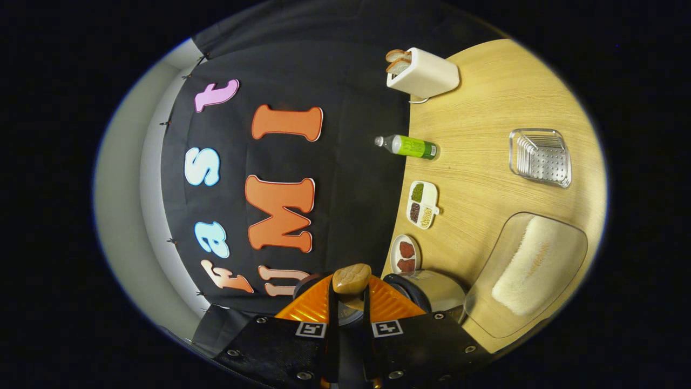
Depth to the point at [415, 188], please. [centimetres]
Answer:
60.8 cm
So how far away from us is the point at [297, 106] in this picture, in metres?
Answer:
0.601 m
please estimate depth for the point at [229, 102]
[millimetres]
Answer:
526 mm
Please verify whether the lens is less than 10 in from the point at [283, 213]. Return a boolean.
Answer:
False
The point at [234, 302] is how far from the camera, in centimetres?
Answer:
77.6 cm
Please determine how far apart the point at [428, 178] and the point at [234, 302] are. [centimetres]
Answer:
140.0 cm
